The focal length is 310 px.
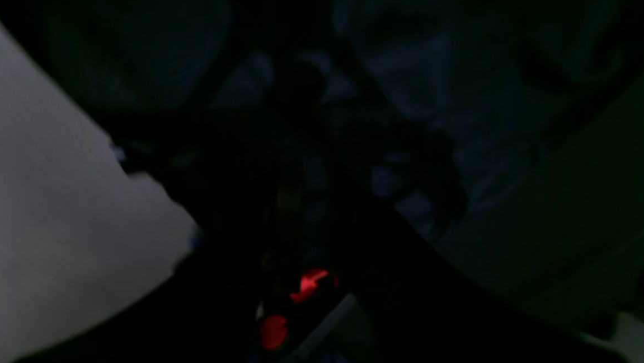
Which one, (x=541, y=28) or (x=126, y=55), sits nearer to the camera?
(x=126, y=55)

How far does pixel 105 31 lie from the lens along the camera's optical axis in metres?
0.11

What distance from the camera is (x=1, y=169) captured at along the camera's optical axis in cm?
12.1

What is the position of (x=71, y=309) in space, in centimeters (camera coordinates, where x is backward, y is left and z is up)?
(-17.5, 15.0, -7.7)

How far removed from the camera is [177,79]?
12.2 centimetres

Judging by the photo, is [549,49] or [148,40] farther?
[549,49]

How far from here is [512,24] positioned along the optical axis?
16.0cm

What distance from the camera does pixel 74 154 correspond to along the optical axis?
0.13 meters

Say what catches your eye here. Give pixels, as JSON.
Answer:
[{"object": "red clamp", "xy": [275, 333]}]

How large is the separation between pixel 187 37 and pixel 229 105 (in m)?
0.03

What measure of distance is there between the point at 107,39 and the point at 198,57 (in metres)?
0.03

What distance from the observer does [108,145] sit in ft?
0.43

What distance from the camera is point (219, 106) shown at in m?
0.13

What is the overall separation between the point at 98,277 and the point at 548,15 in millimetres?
283

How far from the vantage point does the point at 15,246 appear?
14.2 cm

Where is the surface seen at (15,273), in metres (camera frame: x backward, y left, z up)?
(-0.150, 0.158, -0.047)

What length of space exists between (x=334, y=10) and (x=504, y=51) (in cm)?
9.9

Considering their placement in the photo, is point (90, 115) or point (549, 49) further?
point (549, 49)
